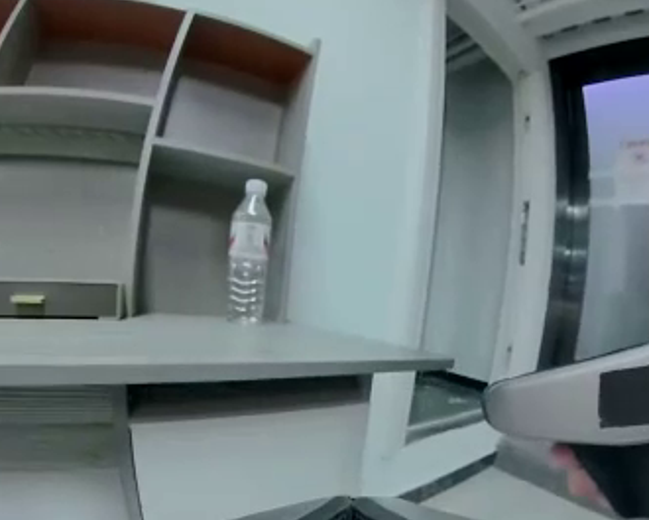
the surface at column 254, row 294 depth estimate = 46.1cm.
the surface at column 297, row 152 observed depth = 57.5cm.
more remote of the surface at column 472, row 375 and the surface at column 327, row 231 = The surface at column 472, row 375.
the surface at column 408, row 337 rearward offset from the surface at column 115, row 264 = 33.0cm.
